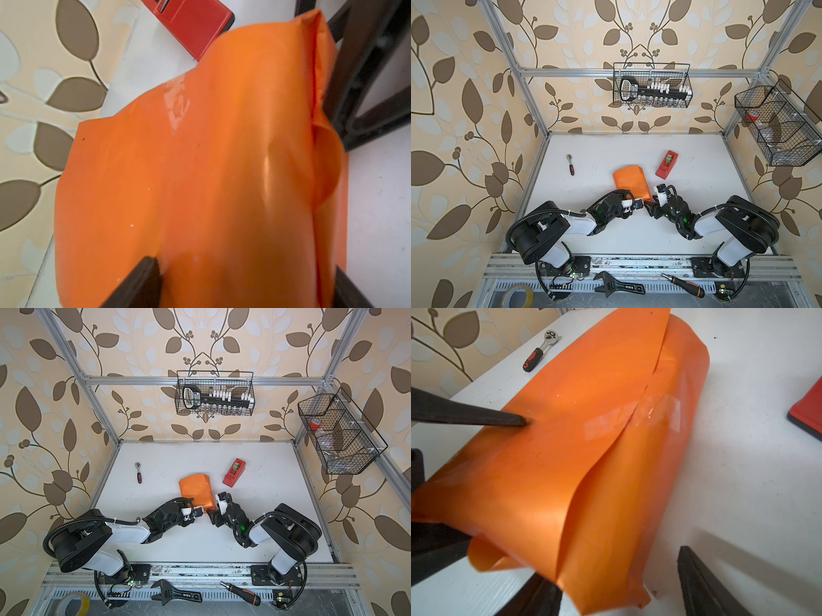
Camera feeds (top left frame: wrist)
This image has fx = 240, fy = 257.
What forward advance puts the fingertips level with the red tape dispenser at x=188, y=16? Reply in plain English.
Depth-wise, along the approach, the red tape dispenser at x=188, y=16 lies in front of the fingers by 20.3 centimetres.
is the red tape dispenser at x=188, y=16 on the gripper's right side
No
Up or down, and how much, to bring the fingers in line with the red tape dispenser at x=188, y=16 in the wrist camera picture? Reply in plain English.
In the gripper's frame, the red tape dispenser at x=188, y=16 sits relative to its pointing line, up or down, at 8.6 centimetres up.
